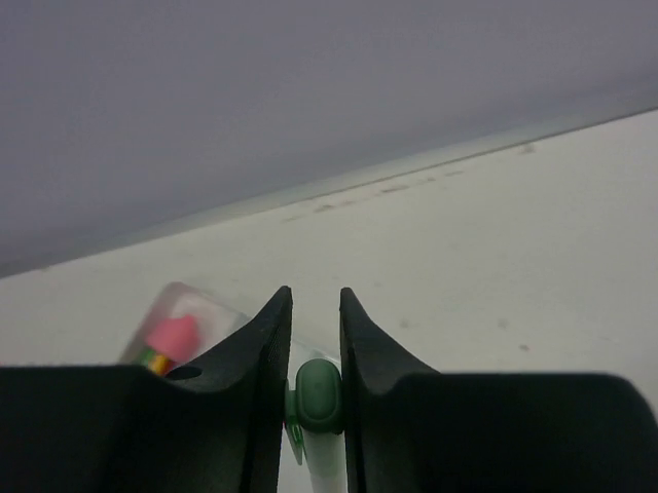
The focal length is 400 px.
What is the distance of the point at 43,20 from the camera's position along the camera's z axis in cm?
24.8

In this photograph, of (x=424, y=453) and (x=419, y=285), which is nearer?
(x=424, y=453)

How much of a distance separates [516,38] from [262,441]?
40.4 centimetres

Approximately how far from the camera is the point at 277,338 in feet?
0.347

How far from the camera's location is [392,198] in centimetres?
43.9

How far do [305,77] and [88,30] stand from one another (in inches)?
6.27

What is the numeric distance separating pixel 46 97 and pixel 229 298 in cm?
22.7

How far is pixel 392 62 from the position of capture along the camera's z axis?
35.1 cm

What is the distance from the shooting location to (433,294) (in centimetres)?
39.3

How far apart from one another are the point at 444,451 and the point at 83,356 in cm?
46.1

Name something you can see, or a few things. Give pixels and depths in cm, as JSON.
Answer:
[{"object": "green-capped pen", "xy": [317, 395], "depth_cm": 10.6}, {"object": "pink-capped tube", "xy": [175, 336], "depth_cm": 37.8}]

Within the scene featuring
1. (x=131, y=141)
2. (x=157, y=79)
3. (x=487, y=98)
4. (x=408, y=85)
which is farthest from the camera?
(x=487, y=98)

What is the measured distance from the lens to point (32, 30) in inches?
9.94

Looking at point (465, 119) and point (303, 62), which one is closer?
point (303, 62)

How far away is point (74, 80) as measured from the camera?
0.289 metres

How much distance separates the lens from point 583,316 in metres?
0.372

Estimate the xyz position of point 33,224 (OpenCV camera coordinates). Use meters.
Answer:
(-0.323, -0.027, 0.423)

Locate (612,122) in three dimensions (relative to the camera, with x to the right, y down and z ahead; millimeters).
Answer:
(315, -145, 451)
